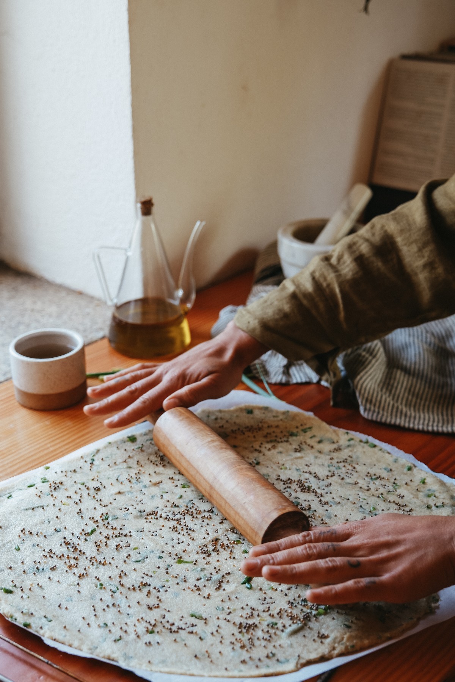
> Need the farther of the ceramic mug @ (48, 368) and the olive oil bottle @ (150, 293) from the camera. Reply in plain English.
Looks like the olive oil bottle.
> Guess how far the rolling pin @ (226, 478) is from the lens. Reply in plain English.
The camera is 3.2 ft from the rolling pin @ (226, 478).
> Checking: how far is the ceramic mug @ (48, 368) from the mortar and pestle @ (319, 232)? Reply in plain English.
That's roughly 1.8 ft.
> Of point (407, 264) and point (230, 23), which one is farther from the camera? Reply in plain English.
Point (230, 23) is deeper.
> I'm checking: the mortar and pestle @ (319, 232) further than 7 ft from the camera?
No
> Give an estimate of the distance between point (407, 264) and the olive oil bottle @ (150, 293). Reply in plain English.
I'd say 1.2 ft.
